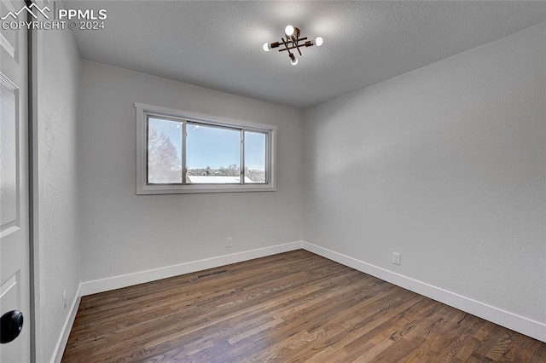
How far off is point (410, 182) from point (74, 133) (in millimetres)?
3511

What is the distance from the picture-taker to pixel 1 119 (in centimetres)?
82

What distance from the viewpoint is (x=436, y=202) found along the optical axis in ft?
8.10

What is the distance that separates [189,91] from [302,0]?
1.93 metres

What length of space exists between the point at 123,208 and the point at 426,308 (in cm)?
336

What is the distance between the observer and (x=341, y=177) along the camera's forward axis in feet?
11.5

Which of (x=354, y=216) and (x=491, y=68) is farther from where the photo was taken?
(x=354, y=216)

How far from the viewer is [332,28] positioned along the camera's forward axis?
195 cm

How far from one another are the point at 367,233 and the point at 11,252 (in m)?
3.21

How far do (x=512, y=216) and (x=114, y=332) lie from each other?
11.2 ft

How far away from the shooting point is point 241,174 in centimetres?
368

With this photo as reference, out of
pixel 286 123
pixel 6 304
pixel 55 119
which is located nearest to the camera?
pixel 6 304

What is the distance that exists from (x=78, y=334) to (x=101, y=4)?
8.23 ft

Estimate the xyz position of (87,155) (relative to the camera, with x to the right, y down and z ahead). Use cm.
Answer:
(-196, -28, 249)

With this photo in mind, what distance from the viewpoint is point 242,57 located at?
241 centimetres

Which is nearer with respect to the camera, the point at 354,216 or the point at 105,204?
the point at 105,204

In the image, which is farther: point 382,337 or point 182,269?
point 182,269

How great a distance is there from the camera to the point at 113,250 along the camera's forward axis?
2.63 metres

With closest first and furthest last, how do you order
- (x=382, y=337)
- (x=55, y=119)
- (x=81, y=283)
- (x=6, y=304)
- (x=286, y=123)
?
(x=6, y=304) < (x=55, y=119) < (x=382, y=337) < (x=81, y=283) < (x=286, y=123)

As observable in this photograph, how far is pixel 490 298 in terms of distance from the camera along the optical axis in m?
2.11

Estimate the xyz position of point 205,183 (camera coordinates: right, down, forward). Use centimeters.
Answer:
(-95, 3, 330)

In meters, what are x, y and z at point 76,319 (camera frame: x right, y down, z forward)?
(-1.72, 1.20, 2.05)

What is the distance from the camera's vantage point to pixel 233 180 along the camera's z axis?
3.61 m
